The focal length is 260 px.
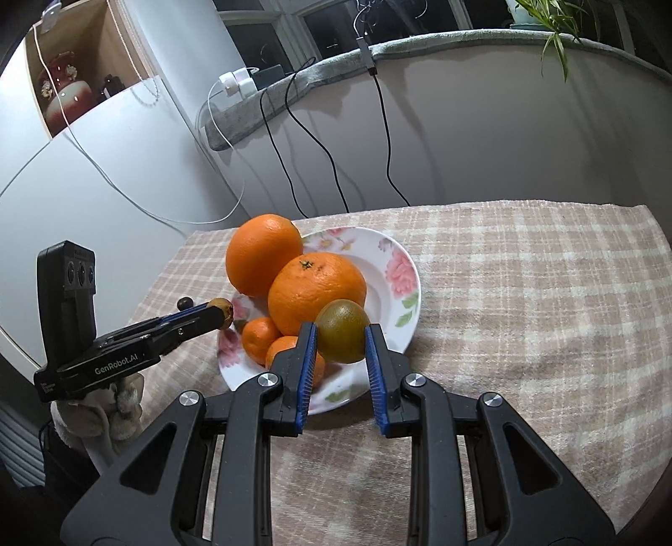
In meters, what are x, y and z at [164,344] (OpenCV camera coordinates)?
(-0.116, 0.053, 0.138)

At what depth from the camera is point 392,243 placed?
21.1 centimetres

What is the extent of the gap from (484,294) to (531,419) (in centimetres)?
10.5

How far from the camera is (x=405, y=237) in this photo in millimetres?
259

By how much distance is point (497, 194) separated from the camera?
399 mm

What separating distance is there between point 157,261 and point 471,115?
65.7cm

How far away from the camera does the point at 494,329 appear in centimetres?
15.7

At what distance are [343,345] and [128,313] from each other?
50.9 cm

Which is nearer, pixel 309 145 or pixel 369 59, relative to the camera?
pixel 369 59

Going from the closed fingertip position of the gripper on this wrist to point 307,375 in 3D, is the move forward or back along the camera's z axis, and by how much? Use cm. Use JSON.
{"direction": "back", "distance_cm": 4.5}

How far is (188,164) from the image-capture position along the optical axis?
0.514 m

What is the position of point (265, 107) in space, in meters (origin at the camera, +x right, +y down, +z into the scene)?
(-0.140, -0.304, 0.416)

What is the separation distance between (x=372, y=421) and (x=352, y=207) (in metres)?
0.468

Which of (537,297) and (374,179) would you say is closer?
(537,297)

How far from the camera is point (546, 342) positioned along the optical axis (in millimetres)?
130

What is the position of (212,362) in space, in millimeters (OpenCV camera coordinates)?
(-131, 102, 234)

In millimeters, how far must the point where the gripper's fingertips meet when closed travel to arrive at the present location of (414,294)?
67

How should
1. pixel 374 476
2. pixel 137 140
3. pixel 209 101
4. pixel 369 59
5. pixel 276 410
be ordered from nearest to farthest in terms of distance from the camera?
pixel 276 410 < pixel 374 476 < pixel 369 59 < pixel 137 140 < pixel 209 101

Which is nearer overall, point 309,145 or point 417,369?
point 417,369

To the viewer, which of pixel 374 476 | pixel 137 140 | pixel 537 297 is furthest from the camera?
pixel 137 140

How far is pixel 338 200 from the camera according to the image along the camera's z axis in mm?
553

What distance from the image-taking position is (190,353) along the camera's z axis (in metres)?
0.256

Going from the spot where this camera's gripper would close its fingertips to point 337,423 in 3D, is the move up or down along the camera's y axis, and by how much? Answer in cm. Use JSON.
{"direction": "down", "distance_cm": 7.1}

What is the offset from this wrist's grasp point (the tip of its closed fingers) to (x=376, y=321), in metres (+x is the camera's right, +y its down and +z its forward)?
(0.028, 0.006, 0.061)

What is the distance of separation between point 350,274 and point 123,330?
216 millimetres

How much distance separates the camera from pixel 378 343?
0.103 m

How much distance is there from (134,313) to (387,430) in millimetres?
530
